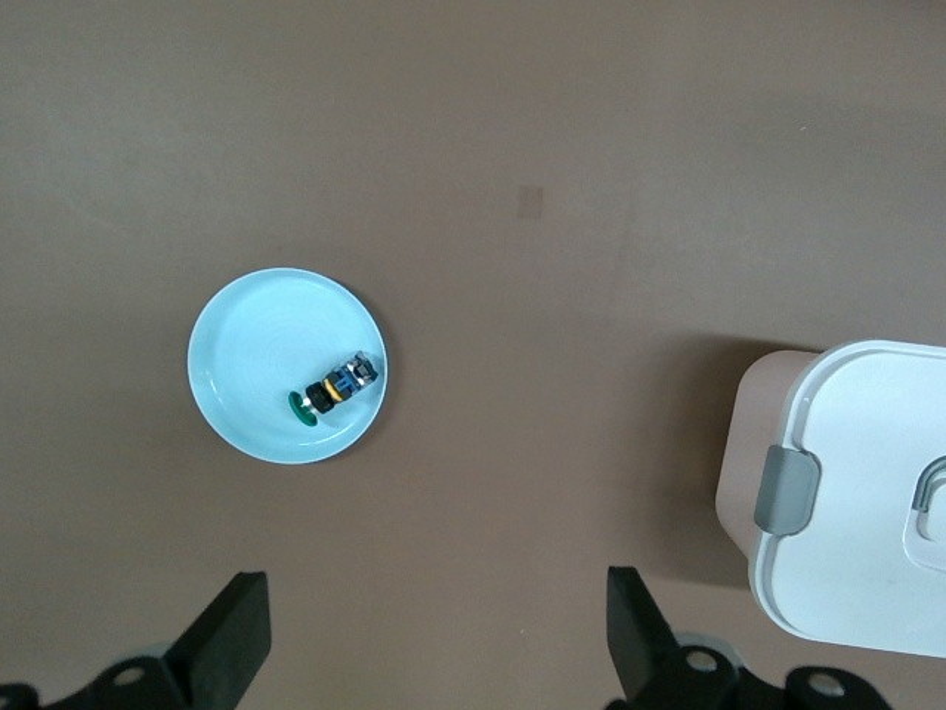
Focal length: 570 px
Q1. Before I do anything, I need to know how wide the light blue plate at [281, 326] is.
1) 37.1 centimetres
2) 18.4 centimetres
3) 74.6 centimetres
4) 150.0 centimetres
A1. 2)

